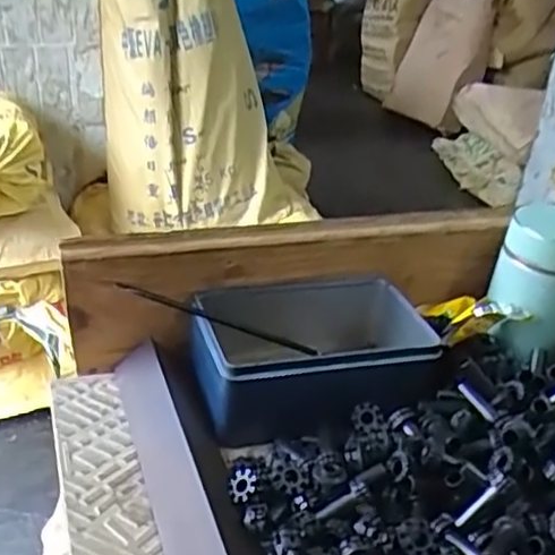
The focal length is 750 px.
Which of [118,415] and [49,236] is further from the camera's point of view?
[49,236]

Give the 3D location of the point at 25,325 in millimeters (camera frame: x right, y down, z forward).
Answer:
(-570, 108, 1646)

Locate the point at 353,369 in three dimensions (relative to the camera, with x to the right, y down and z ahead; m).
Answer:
(0.047, 0.057, 0.459)

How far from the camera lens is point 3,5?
85.31 inches

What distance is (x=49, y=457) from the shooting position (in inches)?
64.37

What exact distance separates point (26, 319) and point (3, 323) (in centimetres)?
5.0

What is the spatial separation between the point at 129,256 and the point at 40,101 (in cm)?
179.9

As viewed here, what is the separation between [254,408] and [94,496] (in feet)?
0.35

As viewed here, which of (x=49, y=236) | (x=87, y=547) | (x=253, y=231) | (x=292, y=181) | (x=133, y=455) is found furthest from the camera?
(x=292, y=181)

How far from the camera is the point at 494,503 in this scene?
396 millimetres

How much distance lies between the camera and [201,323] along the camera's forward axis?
0.47 metres

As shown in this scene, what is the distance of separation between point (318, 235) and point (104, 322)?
0.16 m

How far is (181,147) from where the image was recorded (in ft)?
5.59

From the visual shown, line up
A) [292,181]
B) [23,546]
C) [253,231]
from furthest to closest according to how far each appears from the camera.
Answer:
[292,181] > [23,546] > [253,231]

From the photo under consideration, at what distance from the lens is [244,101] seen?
178.9 centimetres

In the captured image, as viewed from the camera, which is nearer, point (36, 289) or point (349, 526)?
point (349, 526)

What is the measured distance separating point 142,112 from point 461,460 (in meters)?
1.37

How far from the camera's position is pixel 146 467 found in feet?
1.44

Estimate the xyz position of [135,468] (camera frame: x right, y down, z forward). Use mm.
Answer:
(-85, 114, 434)

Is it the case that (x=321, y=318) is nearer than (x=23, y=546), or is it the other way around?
(x=321, y=318)

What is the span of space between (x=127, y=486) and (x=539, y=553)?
225 millimetres

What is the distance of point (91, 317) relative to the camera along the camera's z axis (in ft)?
1.63

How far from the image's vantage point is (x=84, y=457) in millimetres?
443
